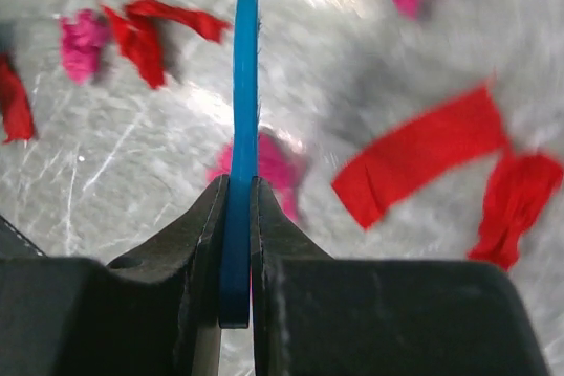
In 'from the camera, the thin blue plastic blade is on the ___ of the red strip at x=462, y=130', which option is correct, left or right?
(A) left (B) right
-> A
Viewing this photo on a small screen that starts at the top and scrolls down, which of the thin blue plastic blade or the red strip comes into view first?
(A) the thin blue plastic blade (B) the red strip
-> B
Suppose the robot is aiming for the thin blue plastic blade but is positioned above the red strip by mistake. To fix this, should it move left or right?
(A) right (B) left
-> B
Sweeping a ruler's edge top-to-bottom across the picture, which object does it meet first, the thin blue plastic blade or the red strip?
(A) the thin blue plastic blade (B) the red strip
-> B
